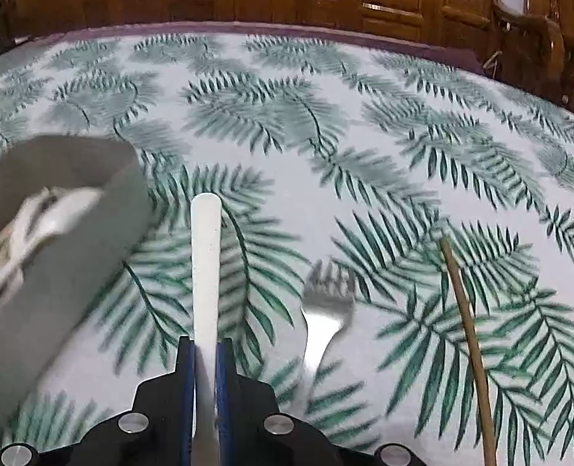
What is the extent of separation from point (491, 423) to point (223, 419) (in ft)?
0.50

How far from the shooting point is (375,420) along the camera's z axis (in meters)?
0.16

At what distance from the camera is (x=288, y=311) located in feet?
0.65

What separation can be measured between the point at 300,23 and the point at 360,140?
0.99 meters

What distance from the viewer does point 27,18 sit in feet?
4.33

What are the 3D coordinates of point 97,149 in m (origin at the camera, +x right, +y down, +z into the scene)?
(-0.126, -0.060, 0.229)

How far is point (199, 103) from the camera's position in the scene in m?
0.38

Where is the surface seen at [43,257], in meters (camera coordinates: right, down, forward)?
(-0.110, 0.010, 0.146)

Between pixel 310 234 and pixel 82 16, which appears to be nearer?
pixel 310 234

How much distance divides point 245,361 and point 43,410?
0.11m

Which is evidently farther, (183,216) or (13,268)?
(183,216)

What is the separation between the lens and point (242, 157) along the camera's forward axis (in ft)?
1.00

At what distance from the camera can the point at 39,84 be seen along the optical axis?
47.7 cm

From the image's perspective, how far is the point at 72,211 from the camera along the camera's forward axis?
21.1 centimetres

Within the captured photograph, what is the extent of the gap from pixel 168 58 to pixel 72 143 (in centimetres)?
34.3

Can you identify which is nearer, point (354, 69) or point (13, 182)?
point (13, 182)

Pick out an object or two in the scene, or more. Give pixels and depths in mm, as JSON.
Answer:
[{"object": "steel fork", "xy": [322, 316], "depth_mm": 196}, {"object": "white-handled fork", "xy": [205, 273], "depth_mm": 137}, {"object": "chopstick", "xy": [472, 352], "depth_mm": 182}]

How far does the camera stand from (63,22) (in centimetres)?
130.1
